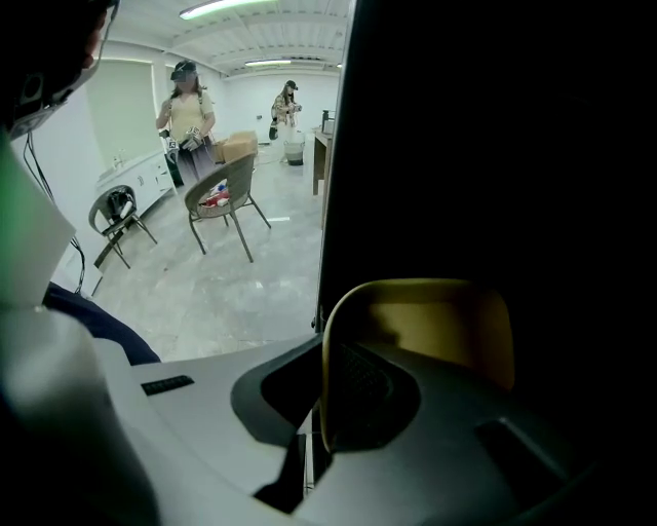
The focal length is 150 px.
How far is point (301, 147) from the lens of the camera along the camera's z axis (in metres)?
2.548

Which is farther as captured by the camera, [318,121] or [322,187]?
[318,121]

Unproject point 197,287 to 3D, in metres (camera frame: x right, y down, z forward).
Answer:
(-0.919, 0.186, 0.869)

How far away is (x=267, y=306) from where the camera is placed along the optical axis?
848mm

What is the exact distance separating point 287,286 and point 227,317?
0.411 m

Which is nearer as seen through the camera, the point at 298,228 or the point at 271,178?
the point at 298,228

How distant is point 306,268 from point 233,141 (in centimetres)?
378.9

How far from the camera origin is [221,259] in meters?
1.052

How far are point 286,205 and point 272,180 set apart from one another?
37.69 inches

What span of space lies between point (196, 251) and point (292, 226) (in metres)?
0.877

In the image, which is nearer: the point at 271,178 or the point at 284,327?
the point at 284,327

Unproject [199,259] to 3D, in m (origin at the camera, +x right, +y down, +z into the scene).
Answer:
(-1.054, -0.006, 1.029)

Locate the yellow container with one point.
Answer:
[441,328]

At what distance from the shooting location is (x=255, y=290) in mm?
913

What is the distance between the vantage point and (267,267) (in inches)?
41.00

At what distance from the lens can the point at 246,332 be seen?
73.5cm

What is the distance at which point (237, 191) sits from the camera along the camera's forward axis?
800 mm

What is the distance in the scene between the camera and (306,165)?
2.601 m
